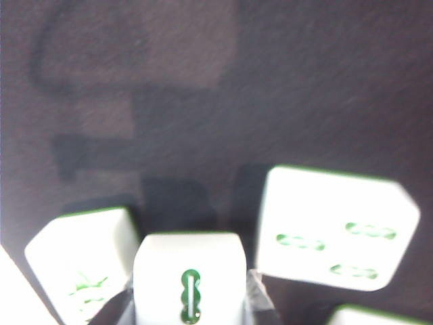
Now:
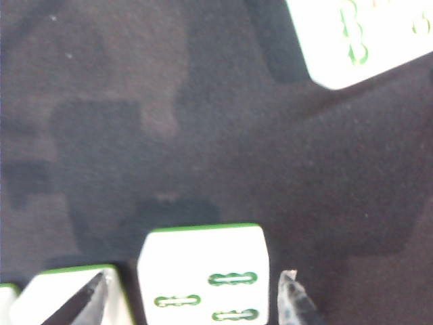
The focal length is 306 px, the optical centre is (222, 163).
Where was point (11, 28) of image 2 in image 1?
out of view
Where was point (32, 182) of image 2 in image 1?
[171, 106]
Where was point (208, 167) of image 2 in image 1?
[367, 105]
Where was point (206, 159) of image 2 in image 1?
[366, 95]
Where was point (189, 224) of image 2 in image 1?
[326, 170]
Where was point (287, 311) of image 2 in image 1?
on the gripper
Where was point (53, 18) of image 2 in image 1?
out of view
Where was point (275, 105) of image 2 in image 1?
out of view
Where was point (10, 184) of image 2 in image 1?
[148, 106]
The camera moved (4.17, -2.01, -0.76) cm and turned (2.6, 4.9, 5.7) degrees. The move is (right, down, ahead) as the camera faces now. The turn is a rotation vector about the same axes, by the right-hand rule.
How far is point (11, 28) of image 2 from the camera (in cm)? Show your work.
In image 1: out of view, so can't triangulate
Depth ≈ 9.5 cm
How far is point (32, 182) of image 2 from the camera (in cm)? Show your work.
In image 1: (171, 106)
Lens distortion: small
With the camera's turn undone = (171, 106) rotated by (-2.6, -4.9, -5.7) degrees = (139, 126)
Disparity in x = 139 − 32 = 107 px
Pixels from centre = 139 − 222 = -83 px
Depth = (focal length × move right − pixels from centre × move ahead) ÷ disparity = (306 × 4.17 − (-83) × (-0.76)) ÷ 107 = (1276.02 − 63.08) ÷ 107 = 1212.94 ÷ 107 = 11.3 cm
